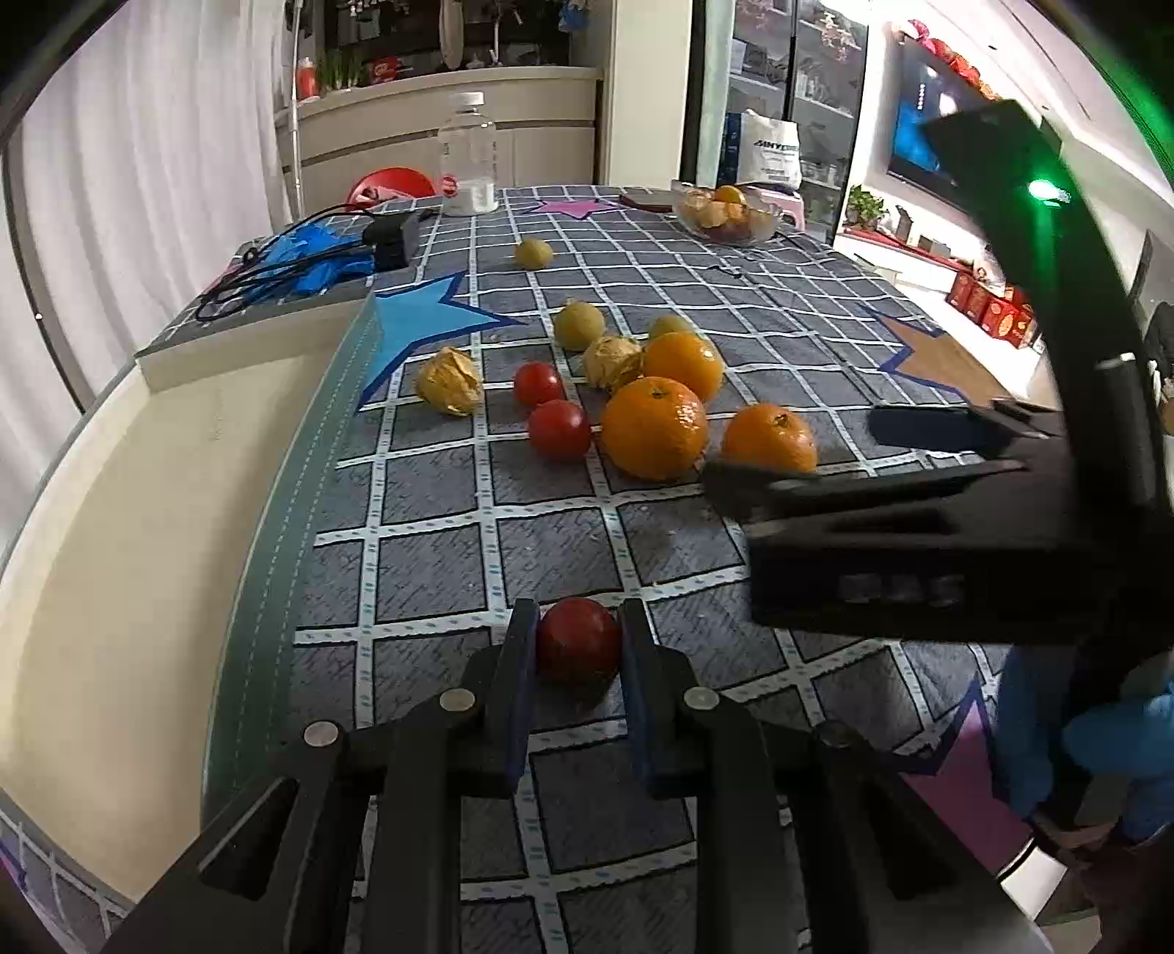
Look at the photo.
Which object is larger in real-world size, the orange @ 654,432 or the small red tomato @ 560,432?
orange

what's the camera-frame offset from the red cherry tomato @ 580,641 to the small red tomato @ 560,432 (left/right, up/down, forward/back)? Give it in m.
left 0.007; up 0.059; forward 0.058

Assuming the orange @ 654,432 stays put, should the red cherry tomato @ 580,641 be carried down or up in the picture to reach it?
up

